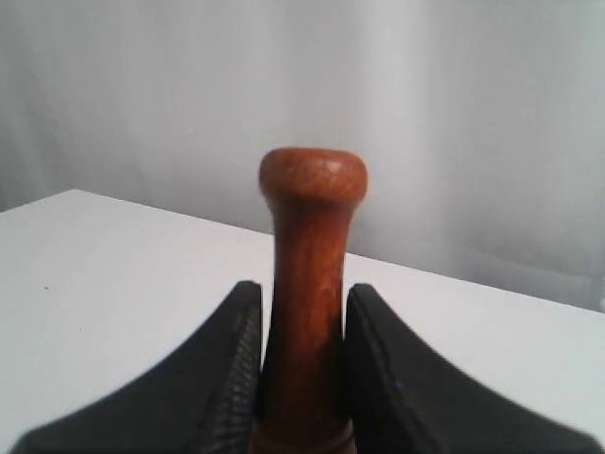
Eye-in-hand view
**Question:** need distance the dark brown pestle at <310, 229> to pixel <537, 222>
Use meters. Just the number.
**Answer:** 0.46

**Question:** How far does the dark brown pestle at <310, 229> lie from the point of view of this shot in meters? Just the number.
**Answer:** 0.11

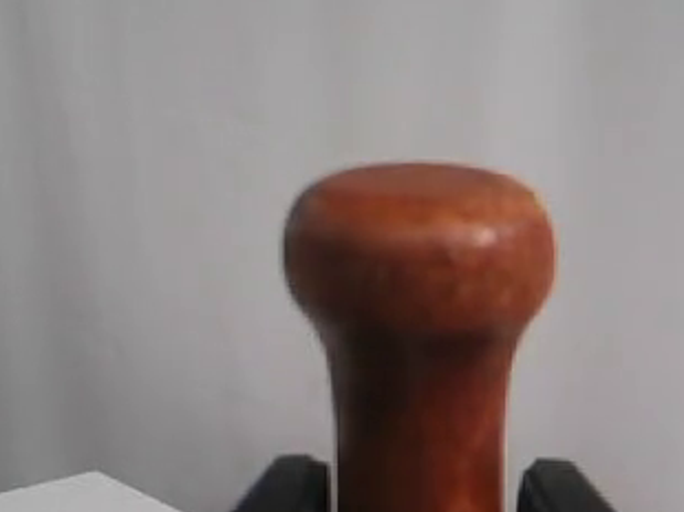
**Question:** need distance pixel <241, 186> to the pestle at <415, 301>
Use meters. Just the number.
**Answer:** 0.69

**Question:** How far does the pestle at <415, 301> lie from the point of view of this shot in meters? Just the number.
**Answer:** 0.10

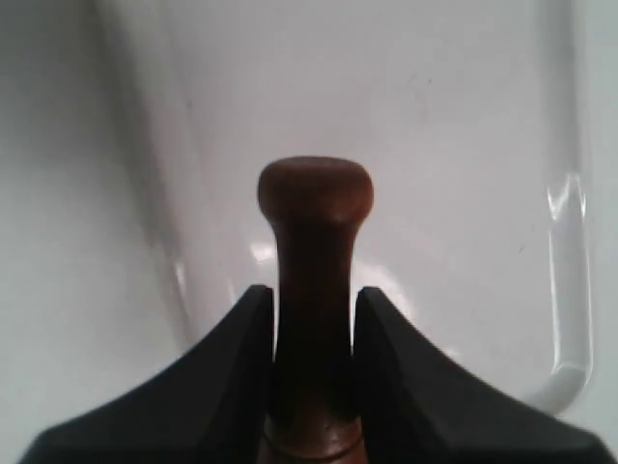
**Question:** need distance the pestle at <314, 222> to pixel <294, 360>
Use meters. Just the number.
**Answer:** 0.03

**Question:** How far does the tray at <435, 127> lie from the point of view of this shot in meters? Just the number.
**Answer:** 0.22

